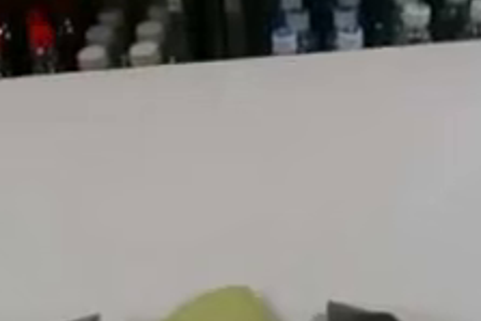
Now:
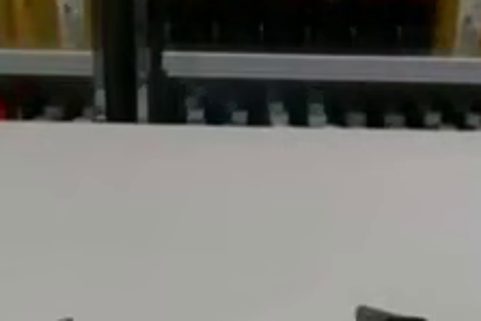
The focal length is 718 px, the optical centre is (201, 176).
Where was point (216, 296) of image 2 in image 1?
out of view
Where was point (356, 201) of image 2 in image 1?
out of view
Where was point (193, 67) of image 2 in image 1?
out of view
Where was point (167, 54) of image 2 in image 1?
out of view
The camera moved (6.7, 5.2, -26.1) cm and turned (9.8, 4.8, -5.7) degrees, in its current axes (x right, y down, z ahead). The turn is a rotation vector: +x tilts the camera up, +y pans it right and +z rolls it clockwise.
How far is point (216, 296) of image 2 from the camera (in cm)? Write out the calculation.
Match in image 1: out of view, so can't triangulate
Estimated depth: about 41.7 cm
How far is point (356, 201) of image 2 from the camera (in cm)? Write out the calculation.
Match in image 1: out of view, so can't triangulate
Estimated depth: about 52.7 cm
